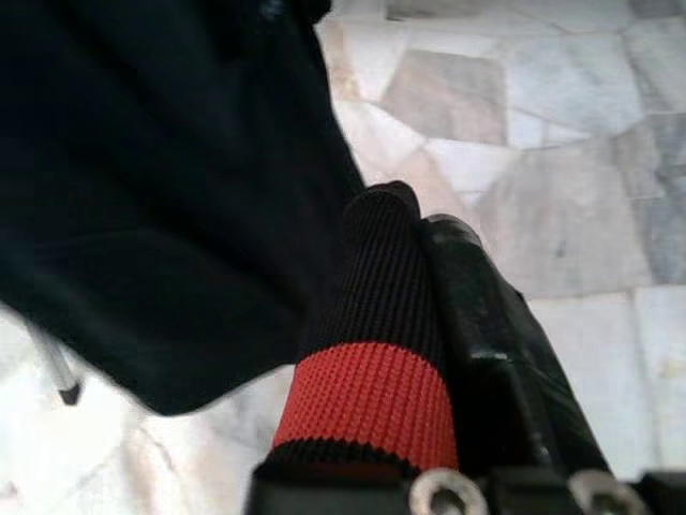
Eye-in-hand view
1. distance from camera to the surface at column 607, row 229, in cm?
80.0
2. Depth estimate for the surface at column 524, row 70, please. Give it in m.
0.977
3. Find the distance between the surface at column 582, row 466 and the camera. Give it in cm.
7.4
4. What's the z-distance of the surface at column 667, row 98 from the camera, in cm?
89.0
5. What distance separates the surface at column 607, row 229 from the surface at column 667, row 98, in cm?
34.3
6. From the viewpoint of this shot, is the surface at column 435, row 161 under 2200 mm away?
yes
